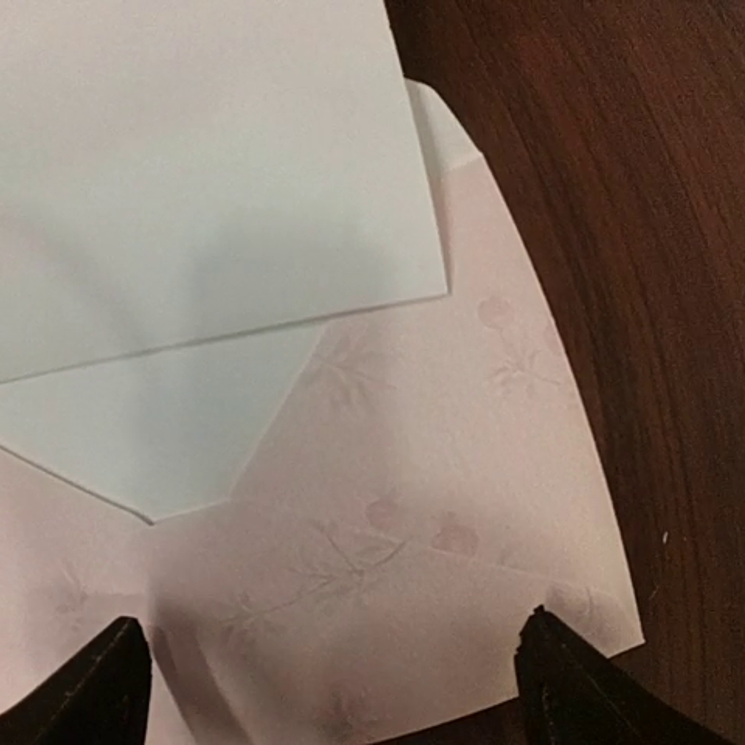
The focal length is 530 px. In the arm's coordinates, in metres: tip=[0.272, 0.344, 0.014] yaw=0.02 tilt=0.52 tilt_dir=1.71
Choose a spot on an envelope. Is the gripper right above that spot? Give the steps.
Envelope: pixel (419, 500)
Where the gripper would land: (335, 642)
Gap right in the picture ≈ 0.017 m
Gap up in the picture ≈ 0.030 m
Picture right, in the arm's axes = (cos(yaw), sin(yaw)) = (cos(0.02), sin(0.02)) = (1.000, 0.020)
Picture up, in the arm's axes = (-sin(yaw), cos(yaw)) = (-0.020, 1.000)
Move = gap right × picture right + gap up × picture up = 0.017 × (1.000, 0.020) + 0.030 × (-0.020, 1.000) = (0.016, 0.030) m
Goal = tip + move = (0.272, 0.344) + (0.016, 0.030) = (0.288, 0.374) m
Length of the move = √(0.016² + 0.030²) = 0.034 m
Lined up (within 0.02 m)? 0.034 ≥ 0.02, so no
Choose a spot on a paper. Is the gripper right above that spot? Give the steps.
Paper: pixel (185, 171)
Where the gripper would land: (335, 642)
Gap right in the picture ≈ -0.027 m
Gap up in the picture ≈ 0.094 m
Picture right, in the arm's axes = (cos(yaw), sin(yaw)) = (cos(0.02), sin(0.02)) = (1.000, 0.020)
Picture up, in the arm's axes = (-sin(yaw), cos(yaw)) = (-0.020, 1.000)
Move = gap right × picture right + gap up × picture up = -0.027 × (1.000, 0.020) + 0.094 × (-0.020, 1.000) = (-0.029, 0.093) m
Goal = tip + move = (0.272, 0.344) + (-0.029, 0.093) = (0.243, 0.437) m
Length of the move = √((-0.029)² + 0.093²) = 0.097 m
Lined up (within 0.02 m)? 0.097 ≥ 0.02, so no
